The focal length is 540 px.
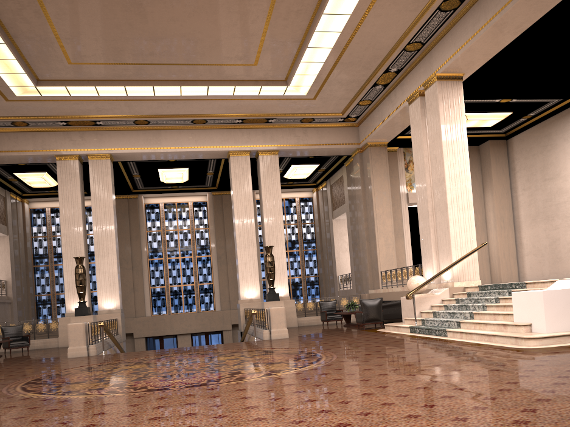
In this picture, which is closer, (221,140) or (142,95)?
(142,95)

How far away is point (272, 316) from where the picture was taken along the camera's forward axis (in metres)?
13.4

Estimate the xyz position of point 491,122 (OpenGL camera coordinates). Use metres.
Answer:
(6.84, 2.98, -18.20)

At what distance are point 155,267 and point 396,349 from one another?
18416mm

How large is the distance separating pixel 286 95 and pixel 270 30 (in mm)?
3813

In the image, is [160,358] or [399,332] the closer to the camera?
[160,358]

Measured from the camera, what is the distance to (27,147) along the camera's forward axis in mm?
18010

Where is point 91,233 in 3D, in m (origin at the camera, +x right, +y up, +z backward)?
(-9.01, -0.95, -25.12)

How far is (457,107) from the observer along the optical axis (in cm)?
1397

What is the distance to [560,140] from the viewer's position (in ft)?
58.5

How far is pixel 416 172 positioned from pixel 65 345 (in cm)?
1219

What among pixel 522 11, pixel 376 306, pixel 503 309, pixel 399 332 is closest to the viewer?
pixel 503 309

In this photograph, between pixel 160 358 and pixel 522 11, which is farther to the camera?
pixel 522 11

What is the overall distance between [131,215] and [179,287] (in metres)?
4.02

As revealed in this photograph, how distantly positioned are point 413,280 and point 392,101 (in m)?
6.36

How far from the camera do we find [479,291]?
1191cm

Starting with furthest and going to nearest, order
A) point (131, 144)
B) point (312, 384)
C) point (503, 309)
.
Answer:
point (131, 144) > point (503, 309) > point (312, 384)

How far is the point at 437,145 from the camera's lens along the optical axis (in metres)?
14.0

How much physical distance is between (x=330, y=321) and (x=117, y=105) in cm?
952

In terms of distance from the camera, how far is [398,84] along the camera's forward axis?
54.2 ft

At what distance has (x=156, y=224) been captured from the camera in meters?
25.7

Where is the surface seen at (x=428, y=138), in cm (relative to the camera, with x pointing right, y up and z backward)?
(389, 202, -1486)

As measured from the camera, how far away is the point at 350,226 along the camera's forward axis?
866 inches
